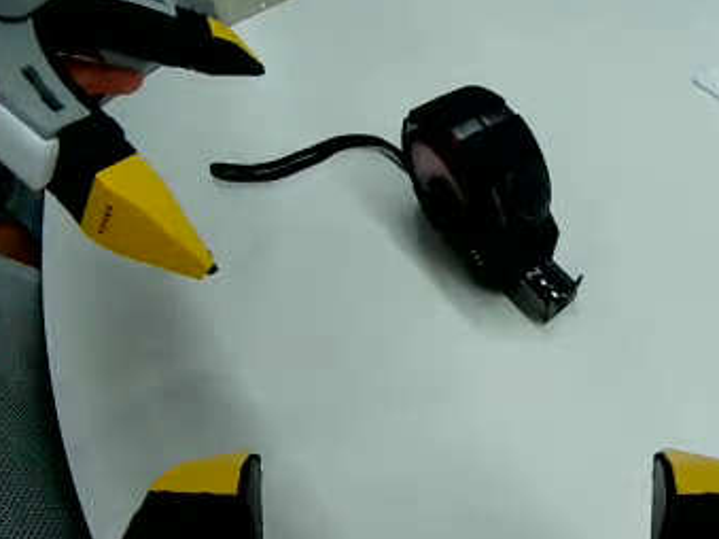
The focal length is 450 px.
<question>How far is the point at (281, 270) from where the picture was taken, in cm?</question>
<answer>roughly 27 centimeters</answer>
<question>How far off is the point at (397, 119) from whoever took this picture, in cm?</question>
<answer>roughly 33 centimeters</answer>
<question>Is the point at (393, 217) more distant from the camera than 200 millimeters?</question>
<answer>yep</answer>
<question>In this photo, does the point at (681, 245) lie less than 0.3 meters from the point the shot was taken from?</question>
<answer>yep</answer>
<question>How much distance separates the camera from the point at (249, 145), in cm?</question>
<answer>roughly 35 centimeters</answer>
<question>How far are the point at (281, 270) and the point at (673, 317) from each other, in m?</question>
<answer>roughly 0.23 meters</answer>
